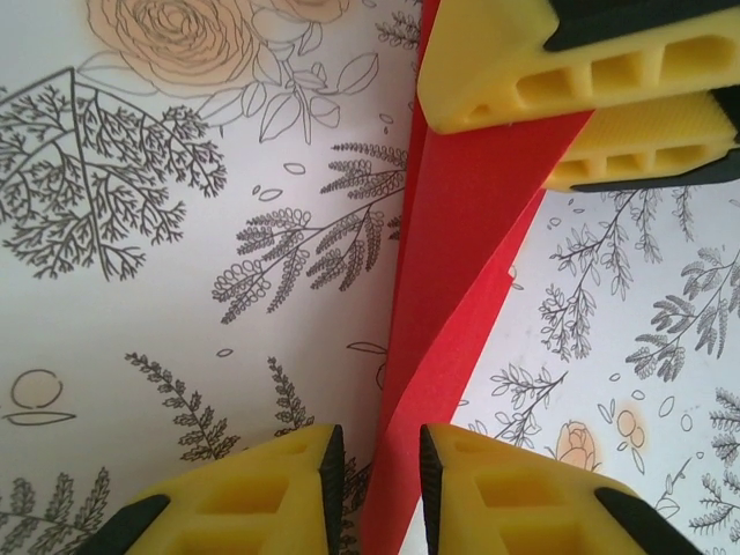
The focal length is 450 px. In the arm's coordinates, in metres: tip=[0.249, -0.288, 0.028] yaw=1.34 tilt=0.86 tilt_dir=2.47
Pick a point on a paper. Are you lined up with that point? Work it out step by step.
Paper: at (204, 150)
Going straight down, the gripper lands at: (356, 440)
Gap right in the image ≈ -0.040 m
Gap up in the image ≈ 0.066 m
Image right, in the arm's axes = (cos(yaw), sin(yaw)) = (cos(1.34), sin(1.34)) = (0.229, 0.973)
Image up, in the arm's axes = (-sin(yaw), cos(yaw)) = (-0.973, 0.229)
Move = gap right × image right + gap up × image up = -0.040 × (0.229, 0.973) + 0.066 × (-0.973, 0.229) = (-0.073, -0.024) m
Target = tip + move = (0.249, -0.288) + (-0.073, -0.024) = (0.176, -0.312) m
Distance to move = √((-0.073)² + (-0.024)²) = 0.077 m
Lined up (within 0.02 m)? 0.077 ≥ 0.02, so no
